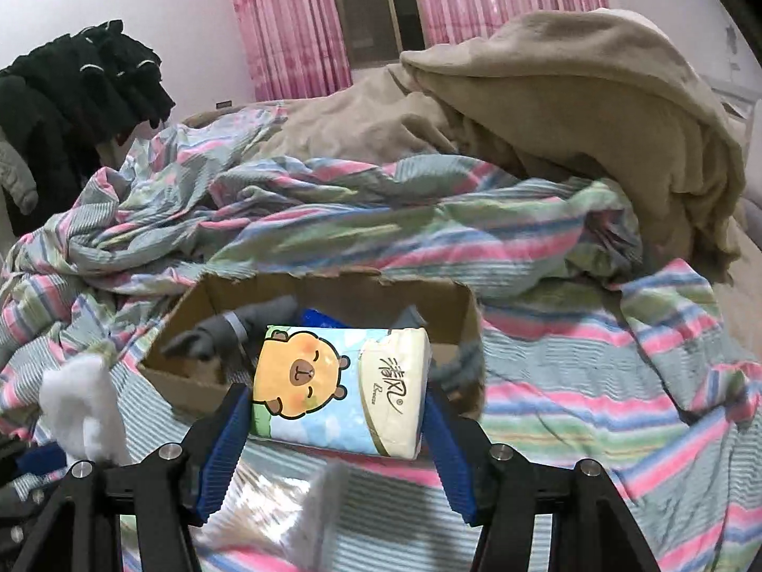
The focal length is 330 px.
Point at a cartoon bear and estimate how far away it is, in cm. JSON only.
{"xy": [297, 376], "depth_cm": 11.4}
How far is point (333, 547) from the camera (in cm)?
16.6
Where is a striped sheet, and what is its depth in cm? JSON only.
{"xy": [109, 264], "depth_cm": 36.5}
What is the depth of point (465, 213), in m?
0.277
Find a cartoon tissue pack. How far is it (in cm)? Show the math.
Position in the image: (332, 388)
Edges: (332, 449), (347, 328)
Apparent span = sqrt((347 - 332)**2 + (449 - 328)**2) = 122 px
Physical span ~ 4.3 cm
Depth = focal length * physical span / apparent span = 330 * 4.3 / 122 = 11.6 cm
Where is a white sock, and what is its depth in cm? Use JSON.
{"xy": [77, 398], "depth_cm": 11.0}
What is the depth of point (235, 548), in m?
0.169
